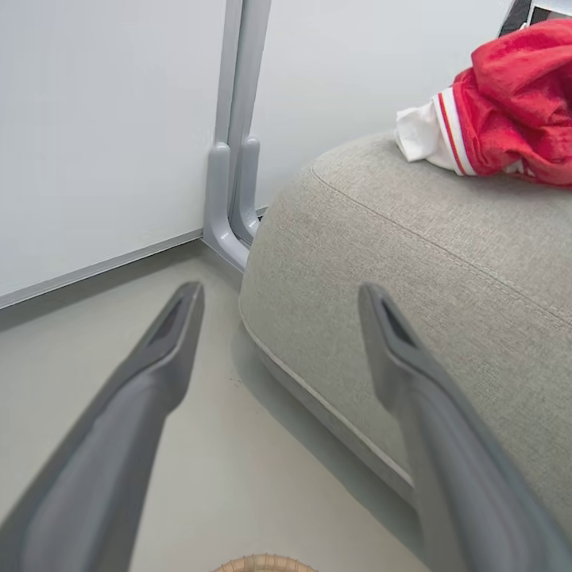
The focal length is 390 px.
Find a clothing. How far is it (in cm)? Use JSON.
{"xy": [531, 96], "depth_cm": 31.7}
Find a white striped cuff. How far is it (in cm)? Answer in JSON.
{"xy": [429, 131], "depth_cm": 38.2}
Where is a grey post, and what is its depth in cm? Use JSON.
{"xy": [238, 160], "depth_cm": 68.9}
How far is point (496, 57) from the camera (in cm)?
33.7
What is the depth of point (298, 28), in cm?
61.0
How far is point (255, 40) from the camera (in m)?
0.573
